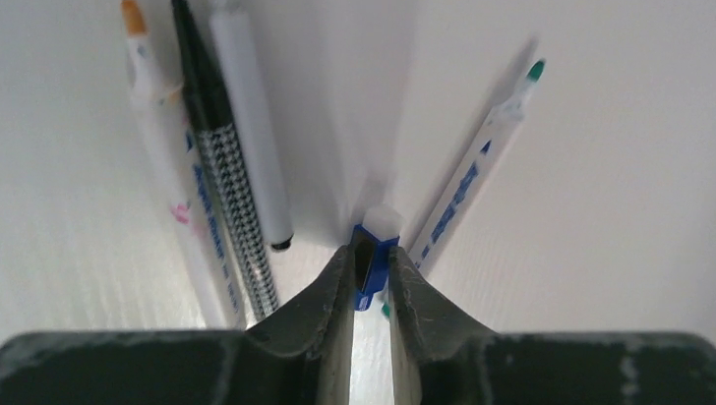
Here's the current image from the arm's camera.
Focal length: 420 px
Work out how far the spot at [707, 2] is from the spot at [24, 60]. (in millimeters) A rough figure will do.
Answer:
213 mm
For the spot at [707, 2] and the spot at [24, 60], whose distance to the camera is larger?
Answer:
The spot at [707, 2]
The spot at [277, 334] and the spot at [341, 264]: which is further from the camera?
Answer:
The spot at [341, 264]
